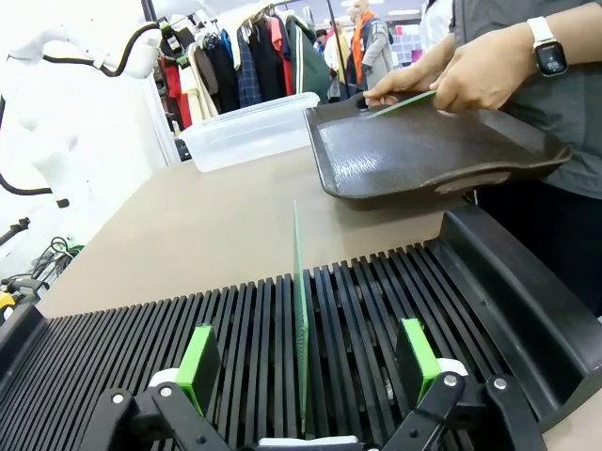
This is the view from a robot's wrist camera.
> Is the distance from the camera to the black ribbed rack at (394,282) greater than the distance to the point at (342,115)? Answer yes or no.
No
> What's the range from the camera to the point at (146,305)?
Roughly 28.1 centimeters
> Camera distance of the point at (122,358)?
Roughly 22.1 centimeters
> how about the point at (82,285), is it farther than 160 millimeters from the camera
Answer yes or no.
Yes
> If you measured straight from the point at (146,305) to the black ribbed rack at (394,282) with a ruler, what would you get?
Roughly 21.5 centimeters
